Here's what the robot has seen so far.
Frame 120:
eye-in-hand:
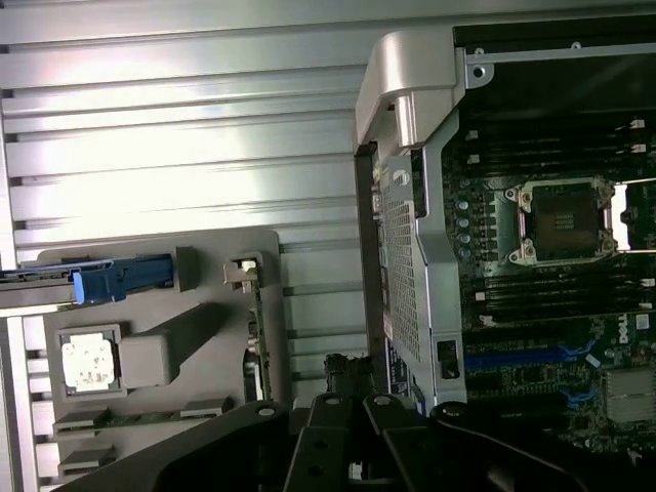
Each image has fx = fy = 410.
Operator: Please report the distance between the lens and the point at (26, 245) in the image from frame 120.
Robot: 36.9 cm.
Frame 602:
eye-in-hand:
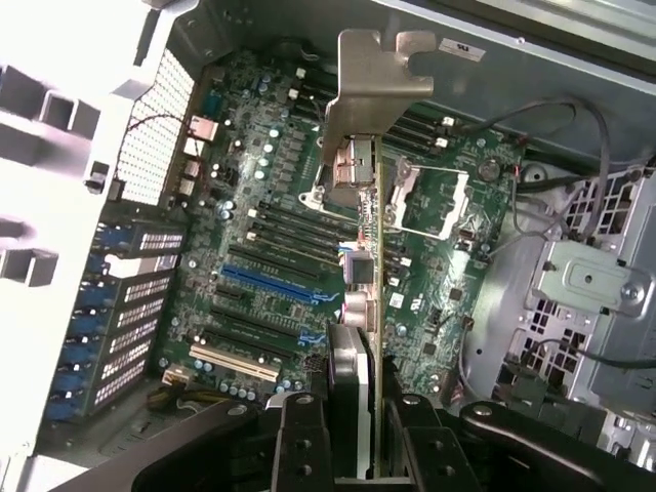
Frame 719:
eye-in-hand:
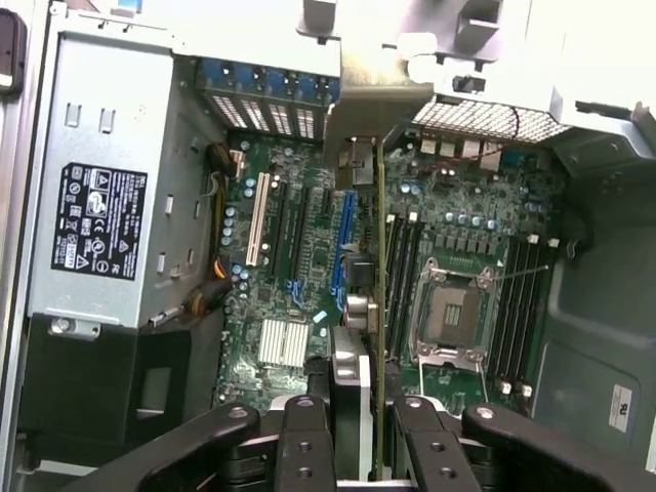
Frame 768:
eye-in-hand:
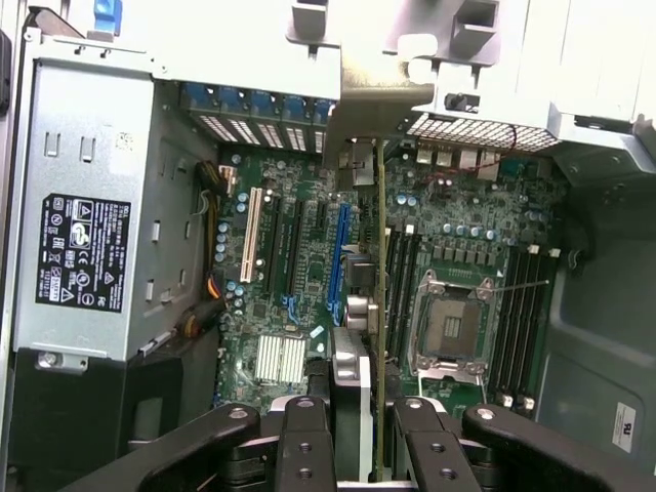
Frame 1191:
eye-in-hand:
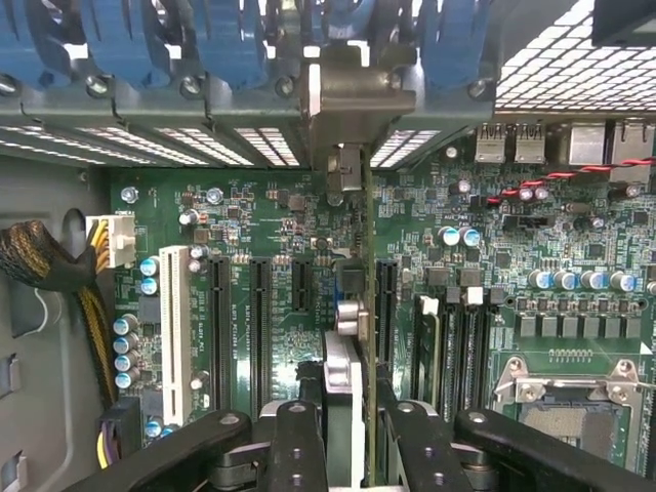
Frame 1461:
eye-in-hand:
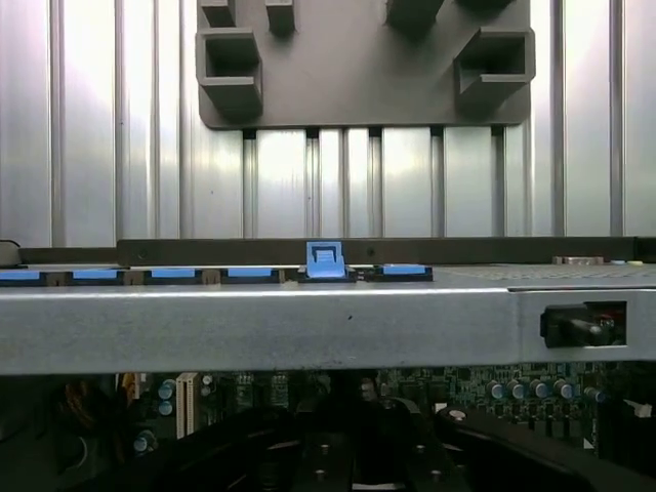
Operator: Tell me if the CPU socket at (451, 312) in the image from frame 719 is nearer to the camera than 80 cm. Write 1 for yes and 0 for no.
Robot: 1
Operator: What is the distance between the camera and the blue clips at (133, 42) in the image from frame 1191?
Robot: 7.2 cm.
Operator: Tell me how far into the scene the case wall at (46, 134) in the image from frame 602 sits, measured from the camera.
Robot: 39.8 cm.
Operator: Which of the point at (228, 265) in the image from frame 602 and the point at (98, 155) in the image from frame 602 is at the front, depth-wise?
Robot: The point at (98, 155) in the image from frame 602.
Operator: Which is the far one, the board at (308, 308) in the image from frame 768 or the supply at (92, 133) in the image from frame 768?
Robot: The board.
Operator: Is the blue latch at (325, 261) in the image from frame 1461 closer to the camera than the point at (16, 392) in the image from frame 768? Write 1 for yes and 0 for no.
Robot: 1
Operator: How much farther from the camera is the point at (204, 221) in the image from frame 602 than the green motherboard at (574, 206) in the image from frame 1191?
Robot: 19.3 cm.
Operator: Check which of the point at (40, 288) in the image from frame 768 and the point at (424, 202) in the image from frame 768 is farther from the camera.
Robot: The point at (424, 202) in the image from frame 768.
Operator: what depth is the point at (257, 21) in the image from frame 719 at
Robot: 39.7 cm.
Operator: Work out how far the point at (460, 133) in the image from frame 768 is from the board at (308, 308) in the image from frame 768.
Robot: 20.0 cm.
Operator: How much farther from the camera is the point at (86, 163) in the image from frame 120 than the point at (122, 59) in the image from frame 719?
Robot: 13.3 cm.
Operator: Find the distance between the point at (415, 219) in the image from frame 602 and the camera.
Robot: 38.7 cm.
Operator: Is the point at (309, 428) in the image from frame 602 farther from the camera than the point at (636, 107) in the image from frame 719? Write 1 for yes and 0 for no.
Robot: 0
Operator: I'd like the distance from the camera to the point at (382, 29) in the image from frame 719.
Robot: 39.6 cm.
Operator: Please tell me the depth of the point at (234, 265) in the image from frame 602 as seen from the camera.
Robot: 38.5 cm.
